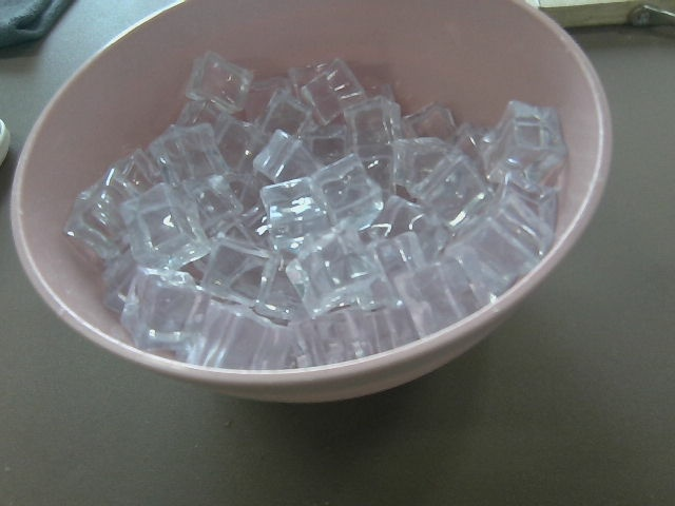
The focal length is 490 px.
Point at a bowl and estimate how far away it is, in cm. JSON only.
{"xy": [471, 55], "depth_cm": 21.4}
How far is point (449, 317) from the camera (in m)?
0.15
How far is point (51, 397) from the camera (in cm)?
22.6
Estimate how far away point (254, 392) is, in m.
0.13
